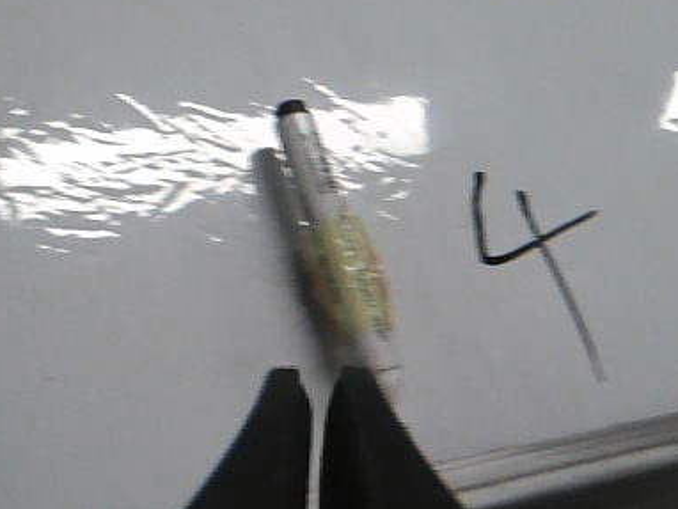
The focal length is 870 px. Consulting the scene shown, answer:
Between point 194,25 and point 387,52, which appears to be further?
point 387,52

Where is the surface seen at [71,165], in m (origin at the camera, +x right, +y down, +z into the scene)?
(-0.096, -0.032, 0.312)

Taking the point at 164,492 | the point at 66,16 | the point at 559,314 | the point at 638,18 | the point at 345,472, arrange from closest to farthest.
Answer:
the point at 345,472 → the point at 164,492 → the point at 66,16 → the point at 559,314 → the point at 638,18

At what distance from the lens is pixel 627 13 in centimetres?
43.6

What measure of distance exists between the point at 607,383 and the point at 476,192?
92 mm

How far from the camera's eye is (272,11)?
1.190ft

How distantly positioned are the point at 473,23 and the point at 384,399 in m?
0.325

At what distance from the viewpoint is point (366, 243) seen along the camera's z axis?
12.88 inches

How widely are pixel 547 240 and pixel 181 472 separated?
0.178 meters

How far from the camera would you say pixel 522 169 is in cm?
38.0

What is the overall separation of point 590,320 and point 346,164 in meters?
0.118

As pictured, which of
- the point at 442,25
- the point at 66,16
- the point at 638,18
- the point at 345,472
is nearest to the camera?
the point at 345,472

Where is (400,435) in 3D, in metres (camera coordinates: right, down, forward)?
(0.006, 0.019, 0.094)

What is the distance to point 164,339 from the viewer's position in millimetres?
304

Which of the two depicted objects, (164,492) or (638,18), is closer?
(164,492)

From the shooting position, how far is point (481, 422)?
1.093 feet

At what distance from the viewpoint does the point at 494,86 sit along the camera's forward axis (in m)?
0.390

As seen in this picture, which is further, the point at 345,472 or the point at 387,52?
the point at 387,52

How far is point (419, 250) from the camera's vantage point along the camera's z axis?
13.76 inches

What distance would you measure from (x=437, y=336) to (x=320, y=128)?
0.095 metres

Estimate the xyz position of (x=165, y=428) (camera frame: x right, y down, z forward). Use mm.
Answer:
(-57, 57, 295)

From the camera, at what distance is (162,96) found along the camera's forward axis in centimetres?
33.3

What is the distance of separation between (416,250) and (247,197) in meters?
0.071
